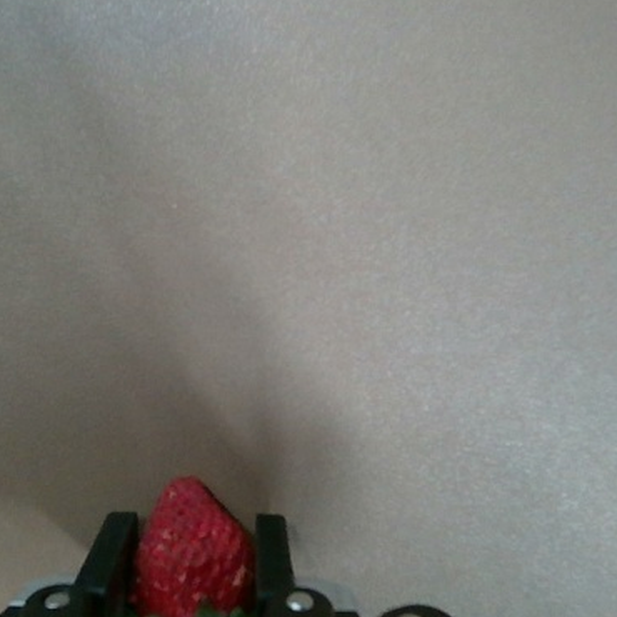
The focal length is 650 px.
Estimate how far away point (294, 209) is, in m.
0.147
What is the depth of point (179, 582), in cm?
13.4
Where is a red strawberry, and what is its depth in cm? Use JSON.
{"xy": [190, 554], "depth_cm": 13.7}
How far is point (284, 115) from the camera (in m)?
0.144
